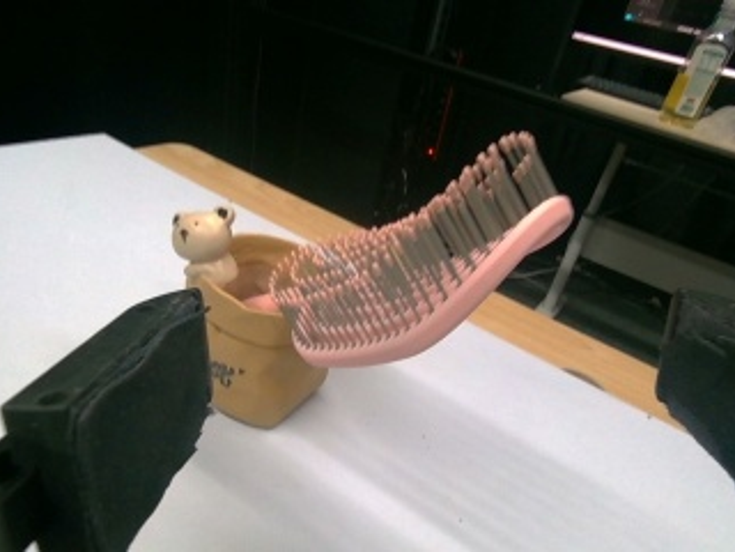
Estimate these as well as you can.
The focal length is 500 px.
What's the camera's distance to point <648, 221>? 1499 mm.
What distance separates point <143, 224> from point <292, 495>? 280 mm.
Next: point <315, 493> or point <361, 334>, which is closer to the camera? Point <361, 334>.
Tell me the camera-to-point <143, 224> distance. 421 mm.
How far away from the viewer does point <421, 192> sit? 2019 mm.
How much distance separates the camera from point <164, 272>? 370 mm.
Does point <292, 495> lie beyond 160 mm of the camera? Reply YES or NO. YES.
